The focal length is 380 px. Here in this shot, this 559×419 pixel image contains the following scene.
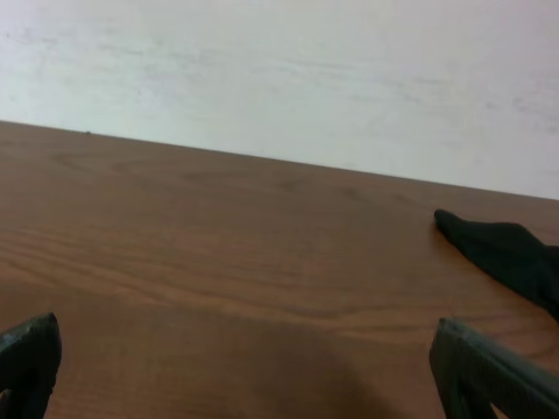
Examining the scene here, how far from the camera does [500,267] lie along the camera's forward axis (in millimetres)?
436

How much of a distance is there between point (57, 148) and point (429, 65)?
0.56 metres

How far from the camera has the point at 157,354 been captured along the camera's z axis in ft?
0.91

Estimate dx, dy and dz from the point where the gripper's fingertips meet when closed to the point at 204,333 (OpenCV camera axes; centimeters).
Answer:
(-5.2, 6.6, 20.6)

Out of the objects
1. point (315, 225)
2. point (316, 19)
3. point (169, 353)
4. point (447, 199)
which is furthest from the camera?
point (447, 199)

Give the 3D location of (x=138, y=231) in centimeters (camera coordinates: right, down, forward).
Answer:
(-15.5, 2.4, 40.2)

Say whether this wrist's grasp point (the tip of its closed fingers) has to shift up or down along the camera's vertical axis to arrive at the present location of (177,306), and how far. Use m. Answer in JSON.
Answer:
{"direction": "down", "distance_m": 0.049}

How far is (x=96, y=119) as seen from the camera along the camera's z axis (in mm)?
596

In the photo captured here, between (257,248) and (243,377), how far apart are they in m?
0.16

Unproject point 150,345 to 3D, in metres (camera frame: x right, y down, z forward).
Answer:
(-0.099, 0.104, 0.283)

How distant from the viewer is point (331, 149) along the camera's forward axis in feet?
1.99

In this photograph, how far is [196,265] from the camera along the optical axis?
368mm

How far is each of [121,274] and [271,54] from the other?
37.3cm

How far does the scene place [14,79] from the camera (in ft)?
1.87

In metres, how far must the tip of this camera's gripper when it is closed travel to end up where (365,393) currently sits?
0.22

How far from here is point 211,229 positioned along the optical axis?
425 millimetres

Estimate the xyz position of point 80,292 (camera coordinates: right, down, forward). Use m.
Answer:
(-0.173, 0.073, 0.314)

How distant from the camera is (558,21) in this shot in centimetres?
51.6

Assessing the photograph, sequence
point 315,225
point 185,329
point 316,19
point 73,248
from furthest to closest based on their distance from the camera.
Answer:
point 316,19
point 315,225
point 73,248
point 185,329

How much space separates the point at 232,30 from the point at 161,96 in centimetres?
14.7

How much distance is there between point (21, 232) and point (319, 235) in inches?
12.77

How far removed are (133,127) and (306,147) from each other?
0.28 m

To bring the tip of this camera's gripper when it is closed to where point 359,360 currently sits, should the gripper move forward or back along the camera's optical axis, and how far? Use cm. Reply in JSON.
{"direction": "forward", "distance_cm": 21.0}

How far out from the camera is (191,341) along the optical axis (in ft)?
0.96

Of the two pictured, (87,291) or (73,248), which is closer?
(87,291)

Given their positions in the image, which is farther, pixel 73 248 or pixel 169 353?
pixel 73 248

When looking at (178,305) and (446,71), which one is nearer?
(178,305)
